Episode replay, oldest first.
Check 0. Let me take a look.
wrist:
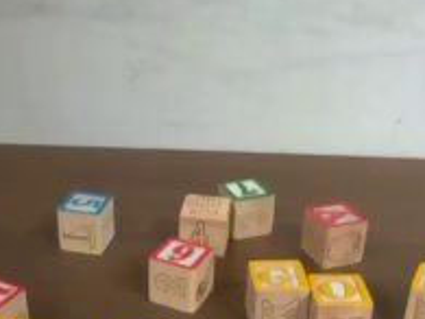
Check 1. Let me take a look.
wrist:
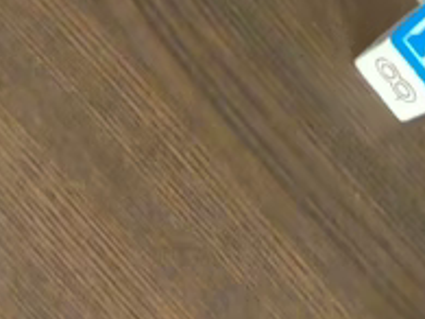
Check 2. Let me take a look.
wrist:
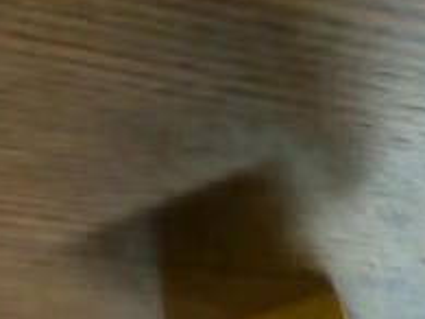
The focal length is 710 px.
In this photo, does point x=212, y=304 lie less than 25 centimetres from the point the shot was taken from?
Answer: Yep
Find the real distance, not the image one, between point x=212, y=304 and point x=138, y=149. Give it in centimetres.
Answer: It's about 3.4 centimetres.
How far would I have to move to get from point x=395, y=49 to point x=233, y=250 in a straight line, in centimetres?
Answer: Around 3.7 centimetres, point to point.
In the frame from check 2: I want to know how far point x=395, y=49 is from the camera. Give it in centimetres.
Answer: It's 8.7 centimetres away.
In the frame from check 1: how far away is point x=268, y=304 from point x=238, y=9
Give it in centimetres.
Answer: They're about 10.8 centimetres apart.
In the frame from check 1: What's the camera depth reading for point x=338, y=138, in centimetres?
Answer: It's roughly 27.0 centimetres from the lens.
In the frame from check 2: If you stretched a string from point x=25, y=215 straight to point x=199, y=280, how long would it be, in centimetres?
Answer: I get 2.9 centimetres.
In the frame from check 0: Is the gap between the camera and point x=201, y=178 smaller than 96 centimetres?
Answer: Yep
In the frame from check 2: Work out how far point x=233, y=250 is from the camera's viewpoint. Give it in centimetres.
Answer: 10.6 centimetres or so.
